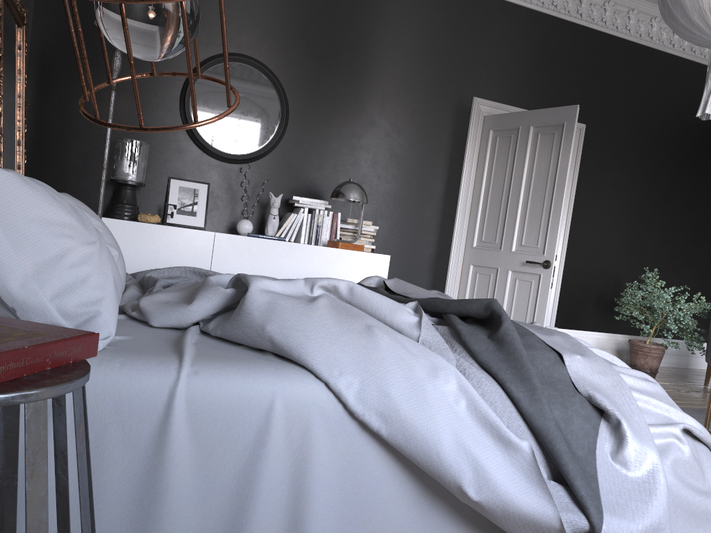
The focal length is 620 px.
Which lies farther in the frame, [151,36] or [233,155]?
[233,155]

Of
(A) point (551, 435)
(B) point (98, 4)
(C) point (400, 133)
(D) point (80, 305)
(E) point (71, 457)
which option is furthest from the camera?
(C) point (400, 133)

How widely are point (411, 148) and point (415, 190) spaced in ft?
1.30

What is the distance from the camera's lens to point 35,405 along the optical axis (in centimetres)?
91

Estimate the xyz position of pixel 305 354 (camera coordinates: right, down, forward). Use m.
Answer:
(-0.14, 0.21, 1.72)

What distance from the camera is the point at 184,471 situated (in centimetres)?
156

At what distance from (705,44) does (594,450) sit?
8.54ft

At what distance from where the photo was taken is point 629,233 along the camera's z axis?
694 centimetres

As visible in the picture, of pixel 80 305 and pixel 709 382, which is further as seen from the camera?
pixel 709 382

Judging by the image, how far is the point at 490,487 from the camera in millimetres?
1658

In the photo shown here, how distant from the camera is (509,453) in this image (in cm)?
170

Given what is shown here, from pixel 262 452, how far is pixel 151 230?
3.25 meters

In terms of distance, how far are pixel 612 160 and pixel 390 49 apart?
2.83 m

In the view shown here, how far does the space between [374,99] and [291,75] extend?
80 cm

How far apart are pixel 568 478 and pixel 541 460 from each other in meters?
0.09

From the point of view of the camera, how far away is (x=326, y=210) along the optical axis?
565 centimetres

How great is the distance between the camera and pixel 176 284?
233 cm

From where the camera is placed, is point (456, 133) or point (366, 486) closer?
point (366, 486)

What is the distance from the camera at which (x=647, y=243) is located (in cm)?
705

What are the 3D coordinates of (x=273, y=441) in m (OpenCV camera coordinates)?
(-0.22, 0.43, 1.63)

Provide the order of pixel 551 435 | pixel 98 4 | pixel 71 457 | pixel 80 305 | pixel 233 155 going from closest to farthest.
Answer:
1. pixel 98 4
2. pixel 71 457
3. pixel 80 305
4. pixel 551 435
5. pixel 233 155

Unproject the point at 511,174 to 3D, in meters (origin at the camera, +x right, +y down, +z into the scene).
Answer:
(1.47, -0.99, 5.82)

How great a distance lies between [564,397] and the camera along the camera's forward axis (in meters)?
1.89
